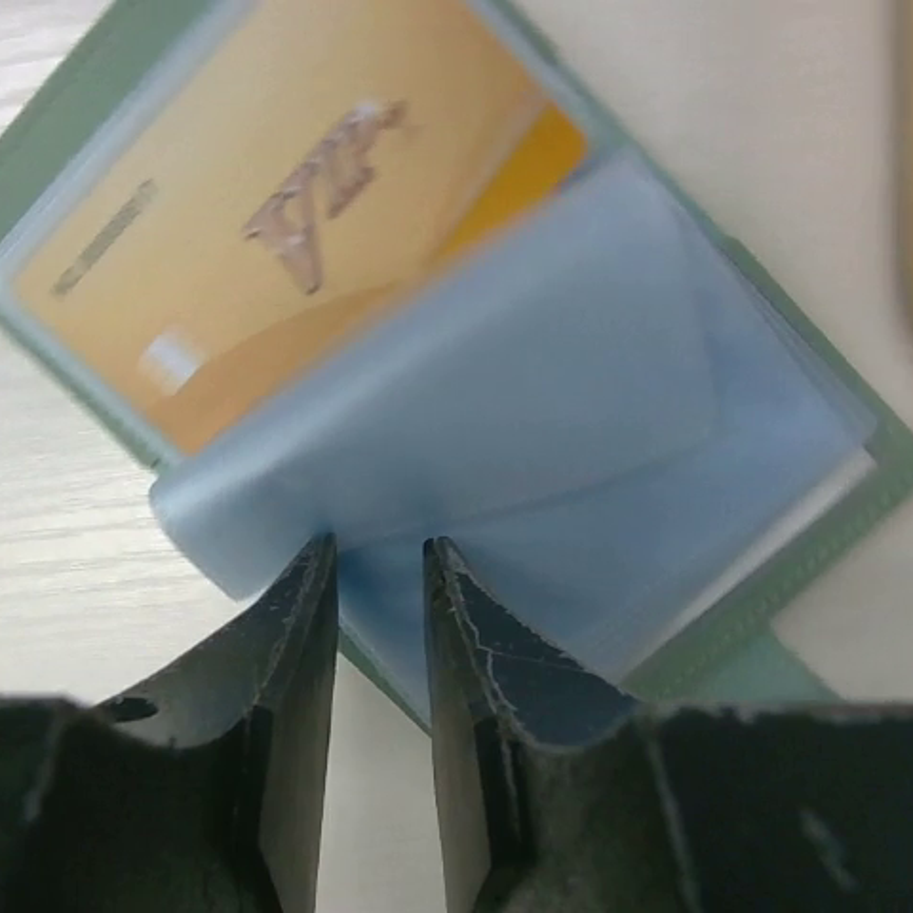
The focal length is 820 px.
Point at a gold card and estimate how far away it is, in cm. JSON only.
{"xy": [358, 134], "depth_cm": 13.2}
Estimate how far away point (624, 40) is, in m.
0.141
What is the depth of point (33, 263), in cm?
13.7
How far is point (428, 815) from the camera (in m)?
0.163
